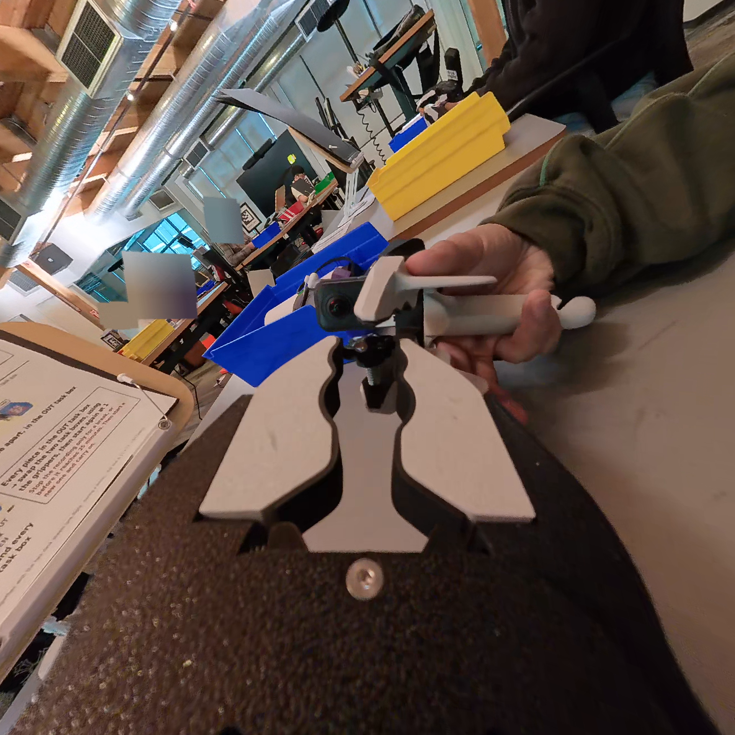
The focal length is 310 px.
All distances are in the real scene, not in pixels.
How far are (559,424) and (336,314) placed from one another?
0.601 ft

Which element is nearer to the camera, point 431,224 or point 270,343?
point 270,343

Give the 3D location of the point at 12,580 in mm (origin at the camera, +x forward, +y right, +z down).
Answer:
(233, -268, 161)

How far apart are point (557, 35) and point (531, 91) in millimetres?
92

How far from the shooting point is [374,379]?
5.50 inches

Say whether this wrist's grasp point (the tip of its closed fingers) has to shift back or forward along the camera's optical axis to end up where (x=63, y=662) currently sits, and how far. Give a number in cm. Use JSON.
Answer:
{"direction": "back", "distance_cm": 10.0}

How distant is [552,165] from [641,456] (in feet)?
0.64

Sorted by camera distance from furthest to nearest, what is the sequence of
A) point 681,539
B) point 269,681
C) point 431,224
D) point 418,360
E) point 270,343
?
point 431,224 → point 270,343 → point 681,539 → point 418,360 → point 269,681

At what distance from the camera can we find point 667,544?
133 millimetres

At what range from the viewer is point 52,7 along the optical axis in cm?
301.9

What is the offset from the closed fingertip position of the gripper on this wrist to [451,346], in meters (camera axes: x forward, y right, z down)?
(0.060, 0.056, -0.003)

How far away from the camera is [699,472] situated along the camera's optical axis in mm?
143

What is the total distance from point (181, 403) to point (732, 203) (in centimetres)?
52.5

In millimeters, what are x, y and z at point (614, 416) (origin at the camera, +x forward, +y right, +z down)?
(181, 145, 29)

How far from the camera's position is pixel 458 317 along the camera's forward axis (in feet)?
0.63

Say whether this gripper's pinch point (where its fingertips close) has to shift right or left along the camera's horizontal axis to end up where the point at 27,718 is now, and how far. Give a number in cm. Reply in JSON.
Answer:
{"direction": "left", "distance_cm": 4.4}

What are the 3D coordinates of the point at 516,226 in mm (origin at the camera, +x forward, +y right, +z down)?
(213, 102, -97)

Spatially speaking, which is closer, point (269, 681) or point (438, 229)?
point (269, 681)

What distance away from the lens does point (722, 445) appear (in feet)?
0.47

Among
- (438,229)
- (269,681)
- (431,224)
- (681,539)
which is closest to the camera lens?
(269,681)

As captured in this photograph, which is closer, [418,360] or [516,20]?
[418,360]

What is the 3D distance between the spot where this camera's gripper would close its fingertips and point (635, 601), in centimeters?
11.4

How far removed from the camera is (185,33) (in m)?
4.29

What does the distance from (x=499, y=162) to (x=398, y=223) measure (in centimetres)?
22.7

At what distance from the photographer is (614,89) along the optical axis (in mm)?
740

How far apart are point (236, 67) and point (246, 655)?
7.09 meters

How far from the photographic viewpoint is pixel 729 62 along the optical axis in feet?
0.61
